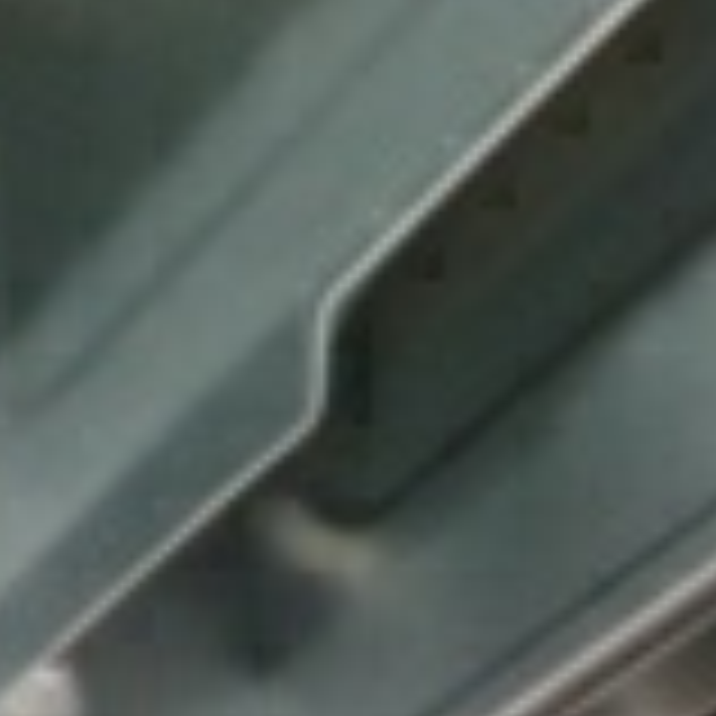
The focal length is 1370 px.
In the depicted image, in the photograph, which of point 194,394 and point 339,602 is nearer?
point 194,394

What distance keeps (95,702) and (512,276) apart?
0.294 feet

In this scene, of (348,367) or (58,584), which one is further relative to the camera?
(348,367)

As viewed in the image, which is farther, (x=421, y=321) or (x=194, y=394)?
(x=421, y=321)

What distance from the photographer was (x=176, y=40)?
7.74 inches

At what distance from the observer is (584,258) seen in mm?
201

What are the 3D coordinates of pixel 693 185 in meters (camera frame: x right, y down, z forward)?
(0.047, -0.024, 0.189)

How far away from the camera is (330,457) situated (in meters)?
0.230

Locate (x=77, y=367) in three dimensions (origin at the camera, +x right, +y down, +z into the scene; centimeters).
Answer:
(-3.8, 0.1, 19.0)

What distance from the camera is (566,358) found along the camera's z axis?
19.9cm

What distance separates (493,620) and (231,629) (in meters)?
0.054

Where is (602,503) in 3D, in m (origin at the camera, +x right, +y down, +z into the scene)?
(0.034, 0.020, 0.187)

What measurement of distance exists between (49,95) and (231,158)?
0.061 m

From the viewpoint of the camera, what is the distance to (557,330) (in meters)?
0.201

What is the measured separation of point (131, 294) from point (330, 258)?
4.2cm

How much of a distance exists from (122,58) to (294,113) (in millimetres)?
51

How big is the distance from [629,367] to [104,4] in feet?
0.329

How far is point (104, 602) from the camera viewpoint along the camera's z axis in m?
0.151

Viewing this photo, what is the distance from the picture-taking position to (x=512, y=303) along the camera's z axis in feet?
0.687

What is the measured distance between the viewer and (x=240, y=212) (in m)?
0.170

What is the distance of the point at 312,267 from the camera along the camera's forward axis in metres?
0.155
